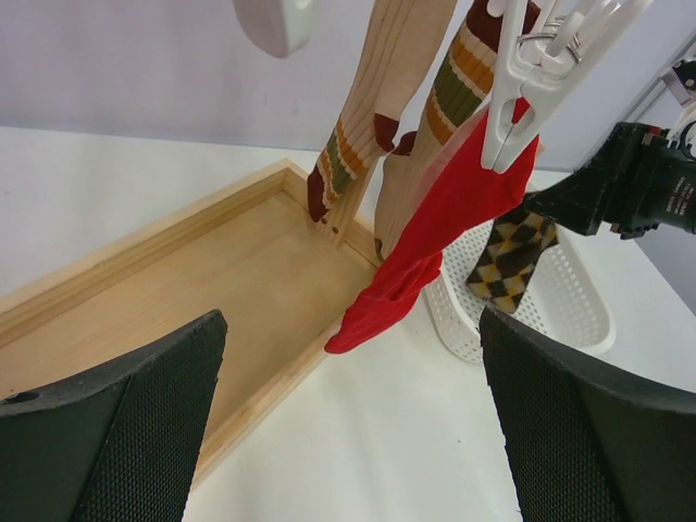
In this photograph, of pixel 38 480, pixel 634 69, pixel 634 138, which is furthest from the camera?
pixel 634 69

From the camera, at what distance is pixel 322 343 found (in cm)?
44.0

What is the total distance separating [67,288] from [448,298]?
0.395 meters

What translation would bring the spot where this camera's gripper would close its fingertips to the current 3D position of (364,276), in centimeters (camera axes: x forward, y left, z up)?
(42.4, -1.6, -0.1)

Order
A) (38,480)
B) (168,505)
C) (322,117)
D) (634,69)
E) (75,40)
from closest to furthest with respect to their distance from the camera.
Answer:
1. (38,480)
2. (168,505)
3. (75,40)
4. (322,117)
5. (634,69)

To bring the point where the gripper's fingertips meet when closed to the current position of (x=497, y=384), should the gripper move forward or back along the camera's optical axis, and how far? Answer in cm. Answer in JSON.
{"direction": "back", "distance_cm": 2.0}

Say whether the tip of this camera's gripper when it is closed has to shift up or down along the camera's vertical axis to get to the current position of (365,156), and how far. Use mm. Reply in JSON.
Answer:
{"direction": "up", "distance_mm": 128}

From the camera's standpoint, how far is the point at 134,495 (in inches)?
3.44

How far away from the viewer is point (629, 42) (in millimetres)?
737

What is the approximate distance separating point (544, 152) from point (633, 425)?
960 mm

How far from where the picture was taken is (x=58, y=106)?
57.0 centimetres

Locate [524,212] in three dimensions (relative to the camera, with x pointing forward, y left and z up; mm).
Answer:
(476, -191, 56)

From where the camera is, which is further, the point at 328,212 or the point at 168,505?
the point at 328,212

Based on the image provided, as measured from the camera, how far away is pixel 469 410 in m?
0.498

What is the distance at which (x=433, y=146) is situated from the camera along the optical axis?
39.3 centimetres

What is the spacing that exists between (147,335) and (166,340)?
0.368 m

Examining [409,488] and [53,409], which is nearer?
[53,409]

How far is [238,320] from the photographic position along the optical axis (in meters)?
0.480

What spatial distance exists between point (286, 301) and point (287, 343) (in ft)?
0.183

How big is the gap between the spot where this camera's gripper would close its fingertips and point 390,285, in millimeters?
84

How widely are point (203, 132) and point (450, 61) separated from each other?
0.446m

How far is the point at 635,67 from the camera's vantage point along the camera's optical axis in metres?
0.786

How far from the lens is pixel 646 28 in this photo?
723 mm

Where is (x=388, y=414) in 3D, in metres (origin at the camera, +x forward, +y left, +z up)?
(0.467, -0.038, -0.168)

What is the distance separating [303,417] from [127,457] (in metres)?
0.373

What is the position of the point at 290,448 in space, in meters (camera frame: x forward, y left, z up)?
(0.416, 0.062, -0.183)

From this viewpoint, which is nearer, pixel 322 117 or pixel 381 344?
pixel 381 344
